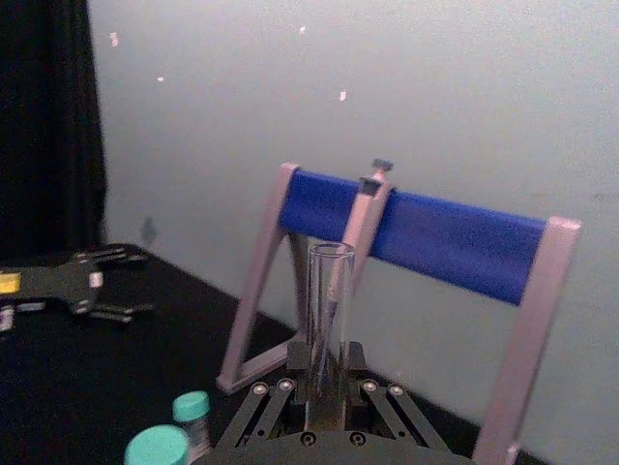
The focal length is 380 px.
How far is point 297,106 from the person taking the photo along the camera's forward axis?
1.796 ft

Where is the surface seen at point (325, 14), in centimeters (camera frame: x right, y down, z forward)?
(2.4, -28.7, 49.7)

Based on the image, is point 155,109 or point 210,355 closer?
point 210,355

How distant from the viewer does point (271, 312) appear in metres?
0.642

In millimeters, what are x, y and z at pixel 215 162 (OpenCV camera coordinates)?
(-165, -126, 682)

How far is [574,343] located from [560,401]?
0.214ft

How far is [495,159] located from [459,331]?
0.200 m

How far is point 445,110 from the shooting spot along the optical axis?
1.384 ft

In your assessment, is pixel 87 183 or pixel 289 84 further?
pixel 87 183

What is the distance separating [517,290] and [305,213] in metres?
0.215

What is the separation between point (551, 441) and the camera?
396 mm

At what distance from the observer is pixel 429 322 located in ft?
1.530

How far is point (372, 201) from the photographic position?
0.339m

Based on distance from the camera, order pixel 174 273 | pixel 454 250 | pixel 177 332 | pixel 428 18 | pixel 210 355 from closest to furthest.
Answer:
1. pixel 454 250
2. pixel 428 18
3. pixel 210 355
4. pixel 177 332
5. pixel 174 273

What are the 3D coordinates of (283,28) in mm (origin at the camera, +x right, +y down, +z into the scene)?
(-33, -292, 541)

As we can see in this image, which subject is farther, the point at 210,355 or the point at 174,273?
the point at 174,273

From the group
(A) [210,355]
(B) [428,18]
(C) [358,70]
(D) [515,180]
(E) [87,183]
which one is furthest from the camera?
(E) [87,183]

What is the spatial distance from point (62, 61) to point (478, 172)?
0.904 m

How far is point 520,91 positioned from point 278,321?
1.512 ft

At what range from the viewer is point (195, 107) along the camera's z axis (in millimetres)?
689

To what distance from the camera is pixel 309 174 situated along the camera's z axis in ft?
1.385

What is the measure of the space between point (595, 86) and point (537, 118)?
0.162ft

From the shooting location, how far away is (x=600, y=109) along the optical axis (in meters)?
0.338
